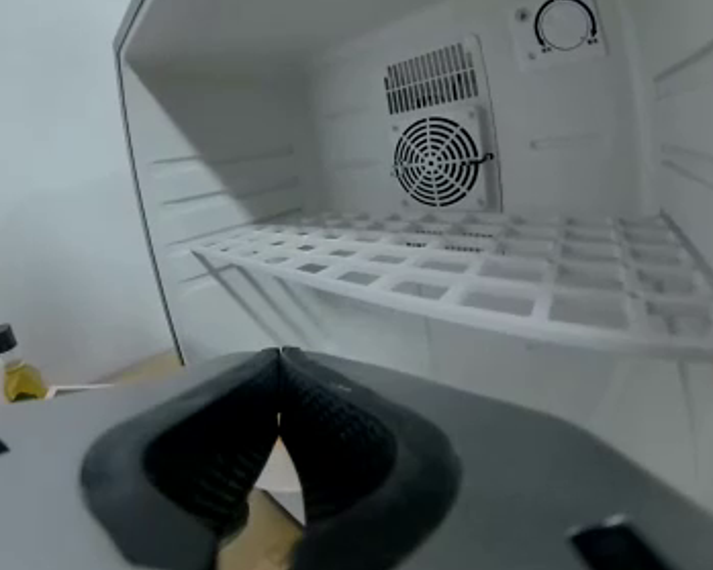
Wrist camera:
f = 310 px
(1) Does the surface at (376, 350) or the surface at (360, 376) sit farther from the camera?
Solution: the surface at (376, 350)
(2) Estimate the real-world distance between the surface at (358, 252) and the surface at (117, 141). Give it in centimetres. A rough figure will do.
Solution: 50 cm
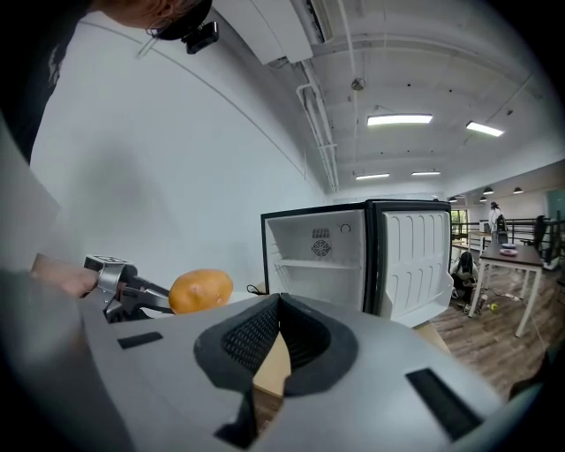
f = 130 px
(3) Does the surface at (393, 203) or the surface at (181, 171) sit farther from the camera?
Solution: the surface at (181, 171)
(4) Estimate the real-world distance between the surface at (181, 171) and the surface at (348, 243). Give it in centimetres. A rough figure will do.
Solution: 82 cm
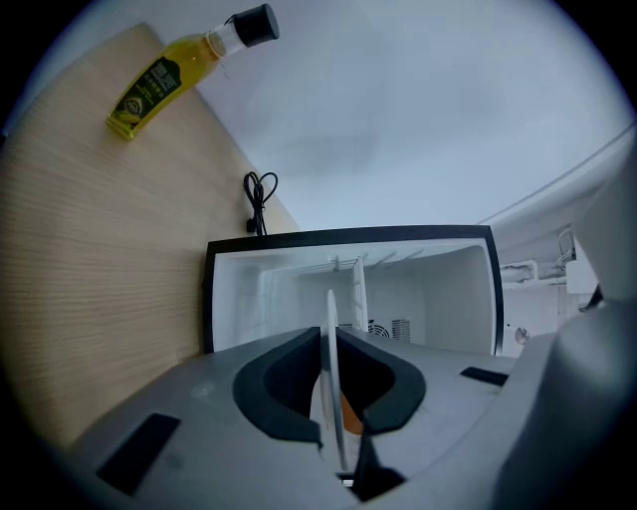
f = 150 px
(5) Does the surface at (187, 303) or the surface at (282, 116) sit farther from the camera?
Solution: the surface at (282, 116)
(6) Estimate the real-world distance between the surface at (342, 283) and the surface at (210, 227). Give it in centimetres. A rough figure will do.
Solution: 31 cm
